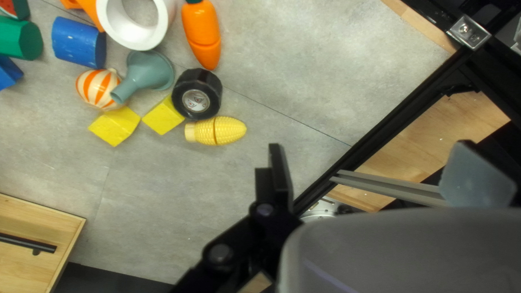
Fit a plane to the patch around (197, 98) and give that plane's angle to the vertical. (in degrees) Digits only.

77

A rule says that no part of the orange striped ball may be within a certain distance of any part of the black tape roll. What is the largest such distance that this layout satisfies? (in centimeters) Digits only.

5

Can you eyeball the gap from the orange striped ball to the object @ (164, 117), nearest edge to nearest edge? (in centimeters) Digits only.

3

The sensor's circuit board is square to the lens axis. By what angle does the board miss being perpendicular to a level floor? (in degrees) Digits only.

47

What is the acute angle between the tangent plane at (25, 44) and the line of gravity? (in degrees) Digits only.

1

